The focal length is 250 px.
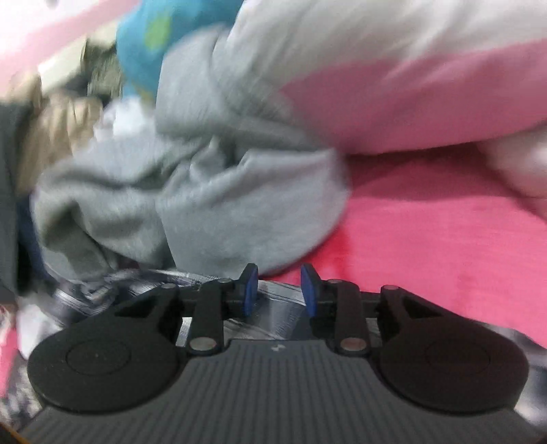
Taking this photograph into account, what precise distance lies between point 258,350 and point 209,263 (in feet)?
0.516

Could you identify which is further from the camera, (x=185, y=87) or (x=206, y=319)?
(x=185, y=87)

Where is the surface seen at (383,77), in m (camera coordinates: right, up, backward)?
(0.068, 0.086, -0.137)

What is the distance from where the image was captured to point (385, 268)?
0.191m

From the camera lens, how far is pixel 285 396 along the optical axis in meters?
0.042

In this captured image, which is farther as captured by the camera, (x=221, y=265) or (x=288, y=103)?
(x=221, y=265)

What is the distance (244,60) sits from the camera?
166 millimetres

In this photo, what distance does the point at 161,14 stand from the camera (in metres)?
0.255

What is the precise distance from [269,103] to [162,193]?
0.119m

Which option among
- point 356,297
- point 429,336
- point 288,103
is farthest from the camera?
point 288,103

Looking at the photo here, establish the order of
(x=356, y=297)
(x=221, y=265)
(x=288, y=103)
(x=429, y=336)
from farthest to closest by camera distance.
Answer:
(x=221, y=265) > (x=288, y=103) > (x=356, y=297) > (x=429, y=336)

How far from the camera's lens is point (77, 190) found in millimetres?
171

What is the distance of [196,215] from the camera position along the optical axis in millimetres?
187

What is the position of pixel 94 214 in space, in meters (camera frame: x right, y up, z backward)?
(-0.150, -0.002, -0.170)

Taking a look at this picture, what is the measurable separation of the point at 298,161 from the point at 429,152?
173mm

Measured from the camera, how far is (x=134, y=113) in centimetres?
32.3

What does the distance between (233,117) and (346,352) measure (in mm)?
166

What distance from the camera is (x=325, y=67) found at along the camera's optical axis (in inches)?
5.63

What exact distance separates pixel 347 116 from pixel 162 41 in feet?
0.938

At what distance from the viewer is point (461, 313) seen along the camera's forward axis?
0.463 feet

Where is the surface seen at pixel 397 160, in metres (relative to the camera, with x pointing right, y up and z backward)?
(0.133, 0.058, -0.260)

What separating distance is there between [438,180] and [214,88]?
9.03 inches
